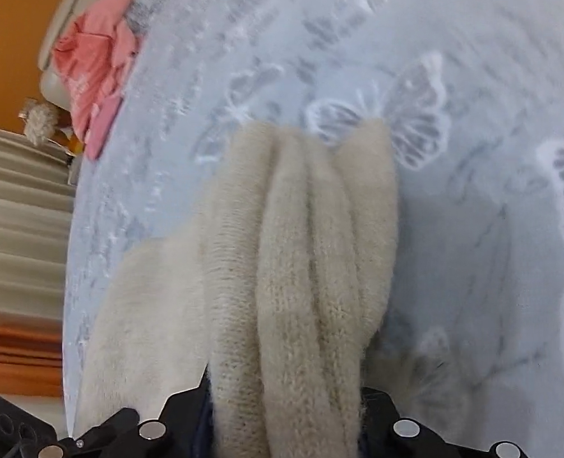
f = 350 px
Estimate how far from the lens the pink cloth is. Reply in plain English.
Seen from the camera, the pink cloth lies at a depth of 118.1 cm.
Compute the depth of point (231, 85) in camera coordinates. Reply in plain English.
The image puts point (231, 85) at a depth of 37.7 cm.
